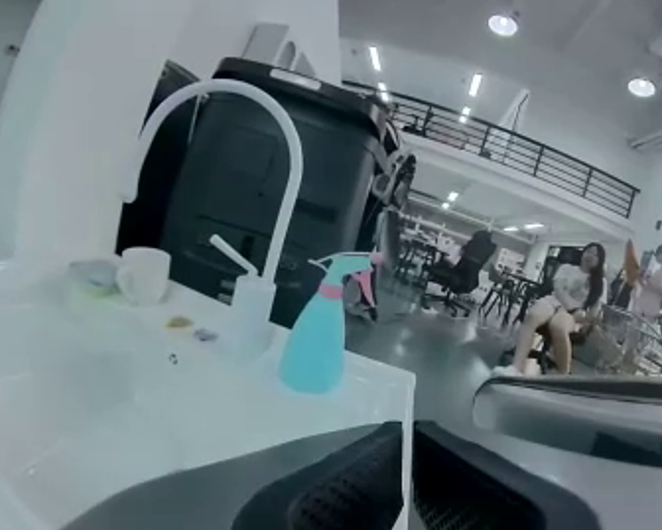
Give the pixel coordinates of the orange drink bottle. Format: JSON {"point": null}
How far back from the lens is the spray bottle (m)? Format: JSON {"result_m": 0.4}
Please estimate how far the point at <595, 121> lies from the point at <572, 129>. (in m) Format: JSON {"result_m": 0.5}
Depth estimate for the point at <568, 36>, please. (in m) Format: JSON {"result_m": 3.2}
